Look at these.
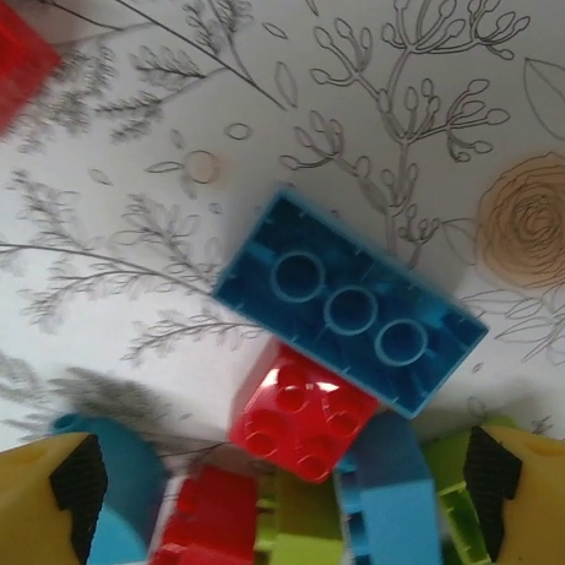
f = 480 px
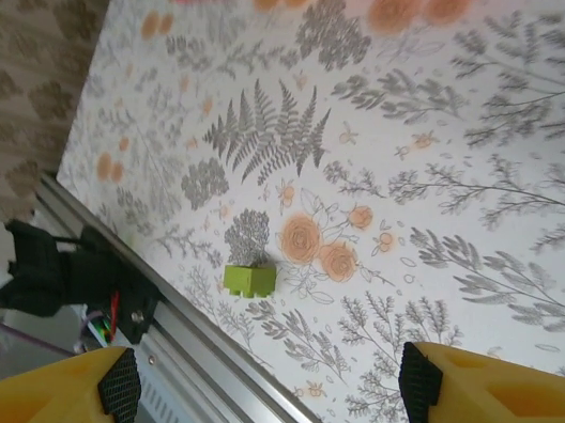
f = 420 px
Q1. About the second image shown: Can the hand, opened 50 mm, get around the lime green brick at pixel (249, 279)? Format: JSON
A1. {"estimate": true}

